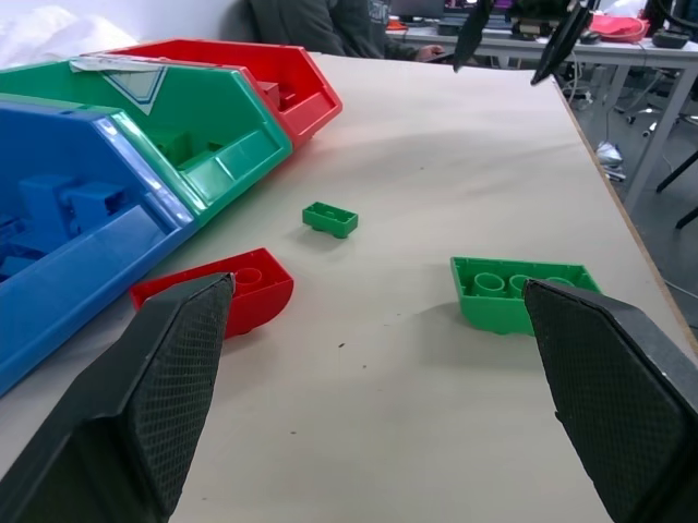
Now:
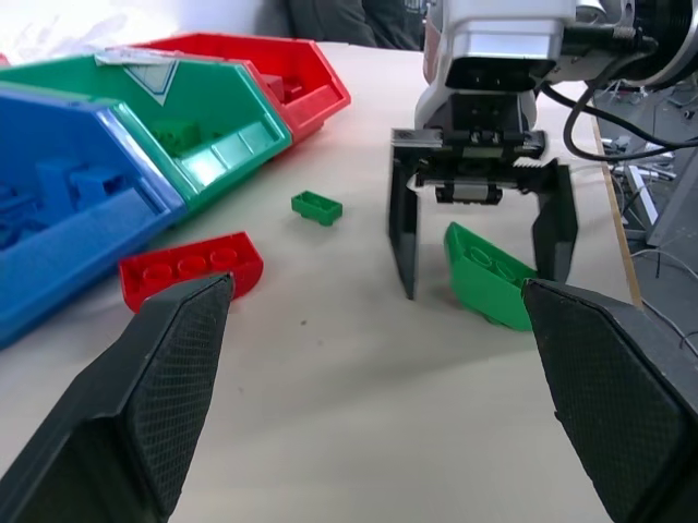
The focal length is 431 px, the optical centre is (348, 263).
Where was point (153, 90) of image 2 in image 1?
[137, 99]
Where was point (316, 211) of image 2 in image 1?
[333, 223]
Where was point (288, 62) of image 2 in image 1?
[277, 69]
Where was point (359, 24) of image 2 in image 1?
[327, 34]
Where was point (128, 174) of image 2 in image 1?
[130, 190]
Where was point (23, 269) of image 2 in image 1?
[24, 304]
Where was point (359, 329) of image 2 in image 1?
[403, 349]
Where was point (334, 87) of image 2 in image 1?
[326, 94]
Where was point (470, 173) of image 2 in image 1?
moved
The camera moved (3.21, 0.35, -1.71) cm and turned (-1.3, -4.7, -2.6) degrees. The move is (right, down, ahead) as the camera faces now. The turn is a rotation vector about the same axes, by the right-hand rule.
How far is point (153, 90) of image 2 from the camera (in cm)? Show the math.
In image 1: (137, 99)
Lens distortion: small
Corrected for the turn = (137, 99) rotated by (1.3, 4.7, 2.6) degrees = (185, 85)
Shift in x = 185 − 153 = 32 px
Pixels from centre = 185 − 348 = -163 px
Depth = (focal length × move right − pixels from centre × move ahead) / shift = (431 × 3.21 − (-163) × (-1.71)) / 32 = (1383.51 − 278.73) / 32 = 1104.78 / 32 = 34.5 cm
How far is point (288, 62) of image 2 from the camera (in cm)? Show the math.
In image 1: (277, 69)
Lens distortion: small
Corrected for the turn = (277, 69) rotated by (1.3, 4.7, 2.6) degrees = (321, 57)
Shift in x = 321 − 288 = 33 px
Pixels from centre = 321 − 348 = -27 px
Depth = (focal length × move right − pixels from centre × move ahead) / shift = (431 × 3.21 − (-27) × (-1.71)) / 33 = (1383.51 − 46.17) / 33 = 1337.34 / 33 = 40.5 cm
